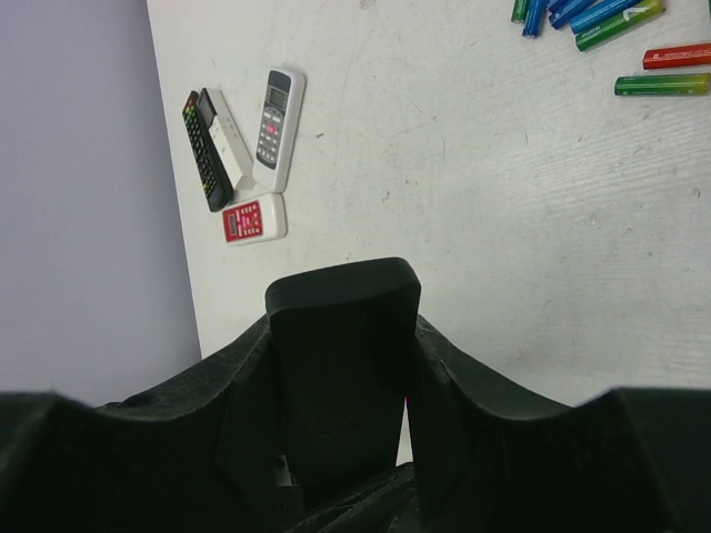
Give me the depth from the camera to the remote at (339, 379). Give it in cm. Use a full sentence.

The camera is separated from the remote at (339, 379) by 13.3 centimetres.

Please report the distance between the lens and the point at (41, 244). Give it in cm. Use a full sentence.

The camera is separated from the point at (41, 244) by 66.0 centimetres.

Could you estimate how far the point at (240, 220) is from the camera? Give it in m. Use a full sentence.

The range from the camera to the point at (240, 220) is 0.563 metres.

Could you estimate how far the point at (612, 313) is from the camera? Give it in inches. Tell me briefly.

The point at (612, 313) sits 10.6 inches from the camera.

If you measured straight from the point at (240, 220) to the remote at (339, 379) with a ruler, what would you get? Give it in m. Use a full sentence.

The point at (240, 220) and the remote at (339, 379) are 0.462 metres apart.

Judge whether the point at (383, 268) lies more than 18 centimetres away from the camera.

No.

